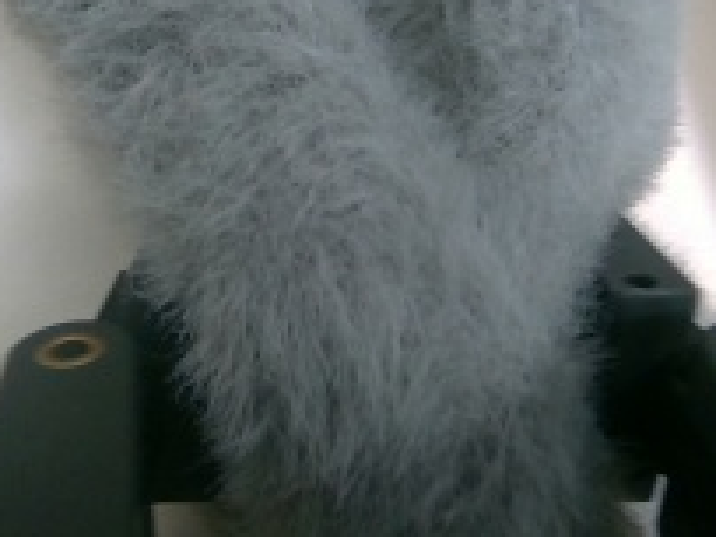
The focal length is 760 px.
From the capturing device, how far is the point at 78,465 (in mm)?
59

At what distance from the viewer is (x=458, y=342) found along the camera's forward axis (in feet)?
0.248

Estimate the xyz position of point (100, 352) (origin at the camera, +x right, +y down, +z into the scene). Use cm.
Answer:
(-2.5, 0.8, 7.4)

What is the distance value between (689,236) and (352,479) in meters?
0.138

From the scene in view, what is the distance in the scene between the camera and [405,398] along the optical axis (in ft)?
0.245

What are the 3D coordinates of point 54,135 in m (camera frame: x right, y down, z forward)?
(-0.050, -0.022, 0.121)

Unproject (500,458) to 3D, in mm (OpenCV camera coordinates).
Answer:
(14, 19, 76)

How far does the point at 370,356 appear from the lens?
7.4 cm

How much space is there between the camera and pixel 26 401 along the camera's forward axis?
0.219ft

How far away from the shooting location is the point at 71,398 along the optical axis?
67mm

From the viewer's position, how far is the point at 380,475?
0.075 m

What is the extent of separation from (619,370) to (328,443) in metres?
0.032

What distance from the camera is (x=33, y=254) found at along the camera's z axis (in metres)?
0.125

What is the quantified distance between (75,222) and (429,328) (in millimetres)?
71

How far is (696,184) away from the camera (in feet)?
0.611
